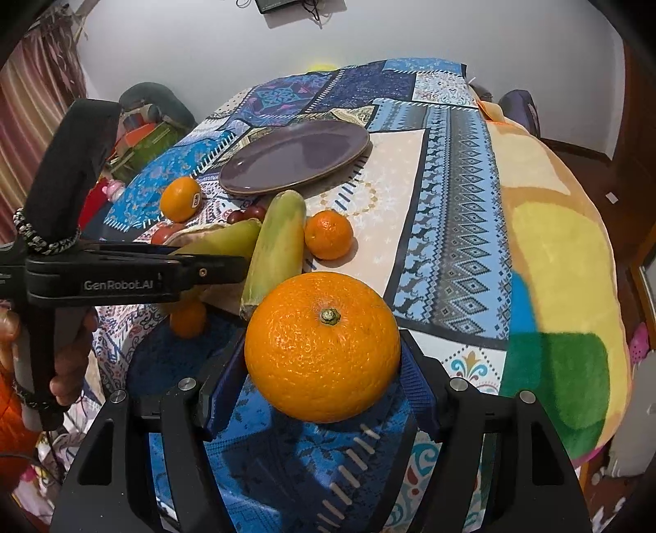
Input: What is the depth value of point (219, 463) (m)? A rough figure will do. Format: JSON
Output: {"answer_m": 0.11}
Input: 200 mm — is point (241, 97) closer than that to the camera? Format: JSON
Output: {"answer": false}
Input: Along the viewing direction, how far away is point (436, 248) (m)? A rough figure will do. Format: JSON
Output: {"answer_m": 0.17}
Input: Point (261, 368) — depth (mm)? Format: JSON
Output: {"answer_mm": 84}
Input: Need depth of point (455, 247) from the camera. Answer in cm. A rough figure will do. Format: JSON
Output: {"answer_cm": 17}
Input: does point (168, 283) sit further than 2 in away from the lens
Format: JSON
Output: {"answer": true}
